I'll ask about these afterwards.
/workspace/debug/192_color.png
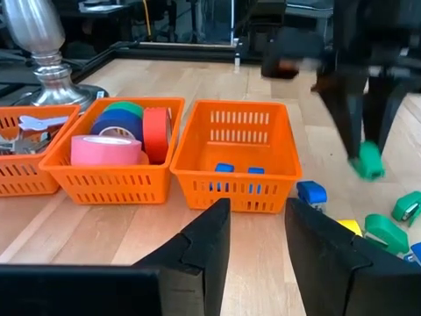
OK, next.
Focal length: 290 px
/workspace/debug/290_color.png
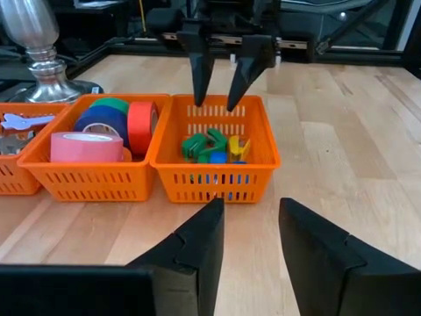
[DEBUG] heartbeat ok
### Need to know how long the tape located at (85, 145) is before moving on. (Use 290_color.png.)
roughly 6.7 cm

